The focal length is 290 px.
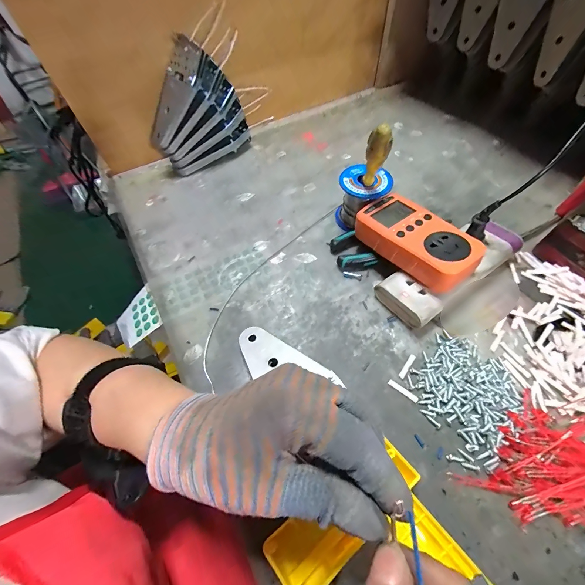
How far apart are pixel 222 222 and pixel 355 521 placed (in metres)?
0.368

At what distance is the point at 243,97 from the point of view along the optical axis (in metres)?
0.473

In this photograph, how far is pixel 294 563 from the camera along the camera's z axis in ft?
0.666

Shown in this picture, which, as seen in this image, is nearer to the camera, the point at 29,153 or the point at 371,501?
the point at 371,501

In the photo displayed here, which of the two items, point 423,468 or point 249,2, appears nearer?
point 423,468

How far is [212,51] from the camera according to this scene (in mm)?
413

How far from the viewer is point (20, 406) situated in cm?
20.6

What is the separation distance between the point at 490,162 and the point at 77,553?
63.0 cm

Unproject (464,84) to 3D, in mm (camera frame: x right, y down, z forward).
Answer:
(307, -371, 513)

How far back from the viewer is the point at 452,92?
1.740ft

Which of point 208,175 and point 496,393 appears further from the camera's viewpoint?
point 208,175

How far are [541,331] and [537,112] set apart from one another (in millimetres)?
369

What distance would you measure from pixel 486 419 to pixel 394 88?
0.634m

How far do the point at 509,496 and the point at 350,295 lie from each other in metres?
0.215

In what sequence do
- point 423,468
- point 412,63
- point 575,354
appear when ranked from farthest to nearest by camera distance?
point 412,63, point 575,354, point 423,468

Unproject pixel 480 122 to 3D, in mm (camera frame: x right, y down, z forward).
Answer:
(330, -299, 503)

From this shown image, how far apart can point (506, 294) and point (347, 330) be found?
183mm

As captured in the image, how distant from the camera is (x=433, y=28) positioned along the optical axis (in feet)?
1.683

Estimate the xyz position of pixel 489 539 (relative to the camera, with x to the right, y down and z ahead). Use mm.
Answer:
(145, 183, 211)

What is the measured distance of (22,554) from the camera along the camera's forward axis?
15.1cm

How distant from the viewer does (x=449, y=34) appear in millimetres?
509

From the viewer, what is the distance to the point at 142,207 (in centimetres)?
43.1

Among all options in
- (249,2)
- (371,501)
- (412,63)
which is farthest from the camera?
(412,63)
